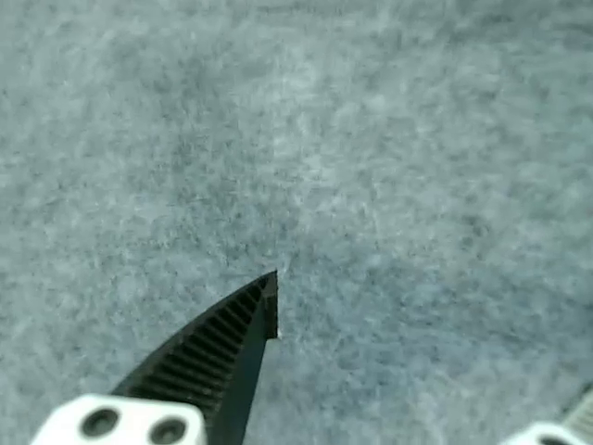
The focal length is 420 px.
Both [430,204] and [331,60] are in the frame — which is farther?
[331,60]

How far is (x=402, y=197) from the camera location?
0.13 m

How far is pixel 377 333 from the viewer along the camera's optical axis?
0.12 m

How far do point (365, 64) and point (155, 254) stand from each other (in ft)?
0.32

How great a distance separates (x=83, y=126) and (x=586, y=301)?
184 mm

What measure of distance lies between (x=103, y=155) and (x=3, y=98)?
6.7 cm

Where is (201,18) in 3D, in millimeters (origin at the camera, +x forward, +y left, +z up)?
(168, 38, 81)

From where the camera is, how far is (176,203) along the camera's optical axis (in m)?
0.15

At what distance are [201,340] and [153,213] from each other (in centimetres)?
7.2

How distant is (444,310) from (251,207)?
0.226ft

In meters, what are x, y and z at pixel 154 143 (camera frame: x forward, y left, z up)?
(0.160, 0.054, 0.030)

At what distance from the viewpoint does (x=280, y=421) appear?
0.12 m

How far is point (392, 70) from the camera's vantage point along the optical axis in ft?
0.46

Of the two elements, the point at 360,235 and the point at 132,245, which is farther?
the point at 132,245

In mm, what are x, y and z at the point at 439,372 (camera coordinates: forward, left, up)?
(115, -40, -41)

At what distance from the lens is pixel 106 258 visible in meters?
0.15

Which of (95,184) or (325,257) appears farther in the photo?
(95,184)

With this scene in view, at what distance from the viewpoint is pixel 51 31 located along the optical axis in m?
0.19

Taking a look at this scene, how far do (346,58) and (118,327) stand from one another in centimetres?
12.3

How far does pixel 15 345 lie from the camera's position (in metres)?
0.16

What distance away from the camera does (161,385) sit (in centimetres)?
8.5
